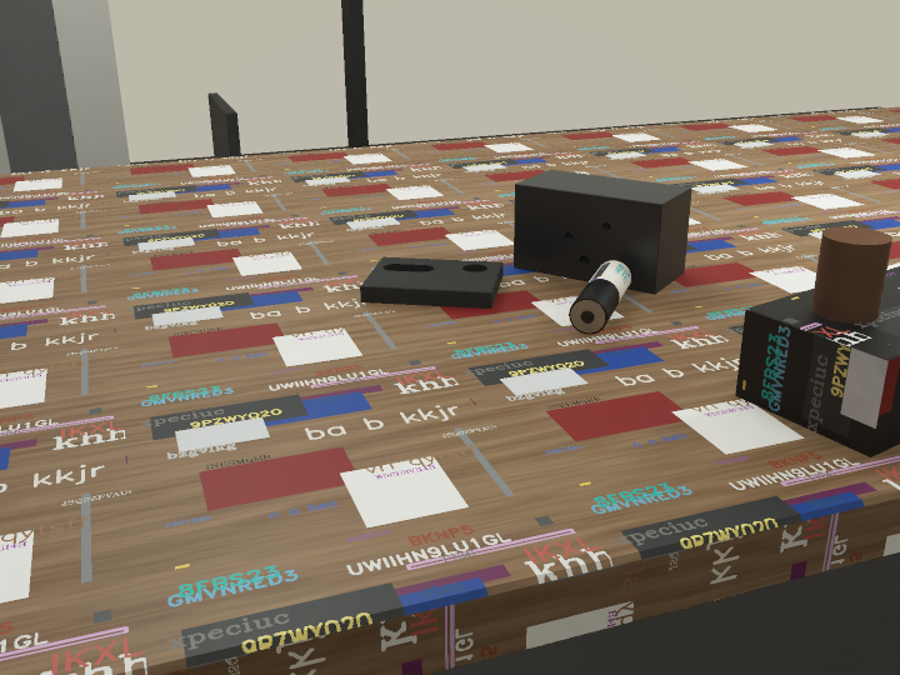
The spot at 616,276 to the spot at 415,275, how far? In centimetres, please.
12.1

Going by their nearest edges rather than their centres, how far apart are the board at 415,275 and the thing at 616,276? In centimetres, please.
5.0

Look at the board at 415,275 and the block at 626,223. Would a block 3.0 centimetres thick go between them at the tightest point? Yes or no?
No

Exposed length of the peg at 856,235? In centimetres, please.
3.5

